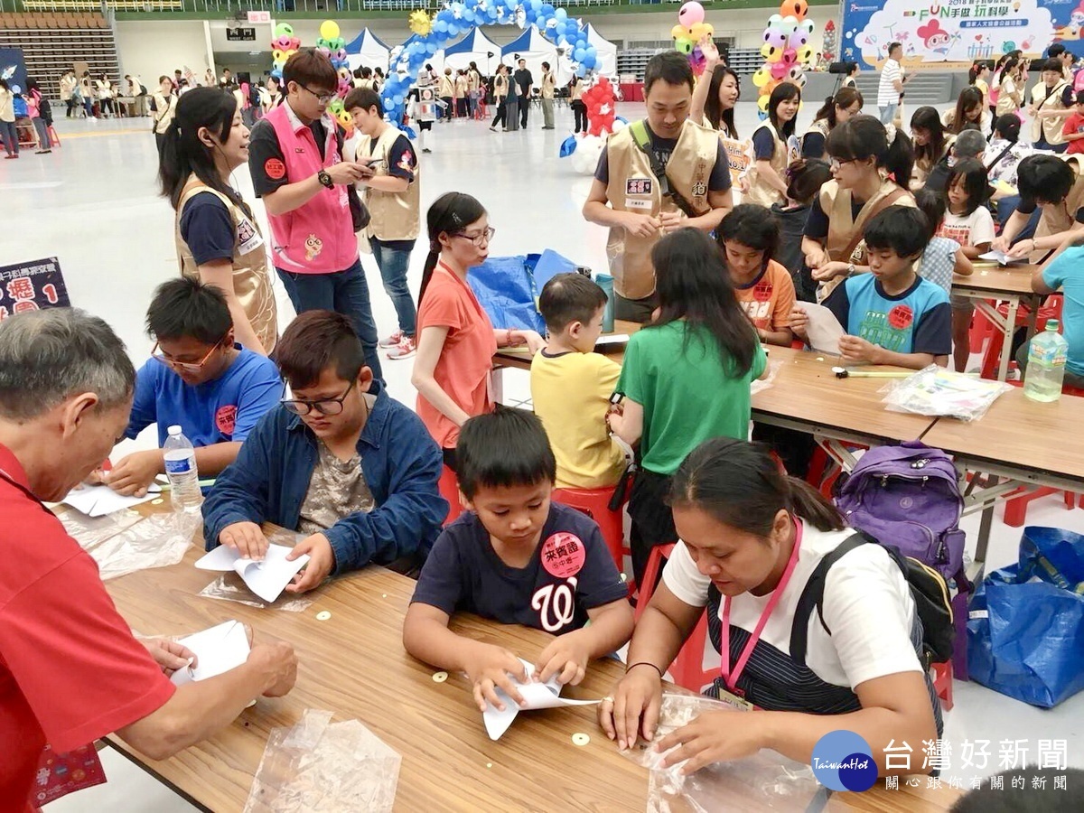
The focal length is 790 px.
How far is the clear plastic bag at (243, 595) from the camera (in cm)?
151.7
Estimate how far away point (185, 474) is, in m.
1.858
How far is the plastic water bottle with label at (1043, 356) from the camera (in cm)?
237.3
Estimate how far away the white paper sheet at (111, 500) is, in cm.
189.2
